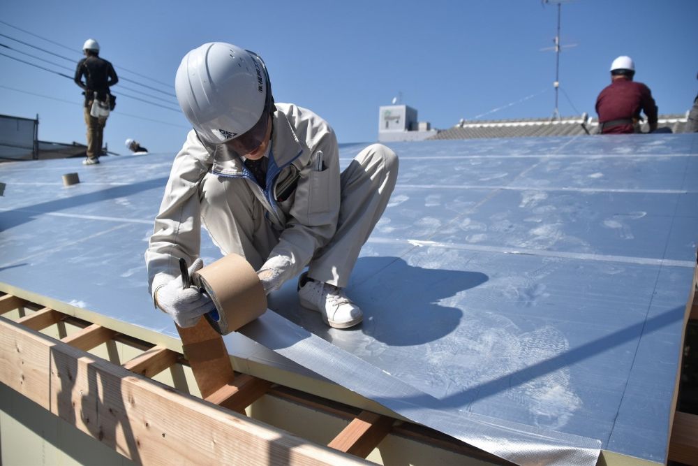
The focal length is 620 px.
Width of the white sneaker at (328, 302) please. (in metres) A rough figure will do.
Roughly 0.1 m.
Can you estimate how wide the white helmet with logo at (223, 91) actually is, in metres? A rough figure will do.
Roughly 0.2 m.
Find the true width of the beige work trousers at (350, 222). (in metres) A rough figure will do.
Roughly 0.3 m.
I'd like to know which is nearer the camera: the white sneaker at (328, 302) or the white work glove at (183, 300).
The white work glove.
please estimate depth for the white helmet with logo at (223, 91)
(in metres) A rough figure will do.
Roughly 1.6 m.
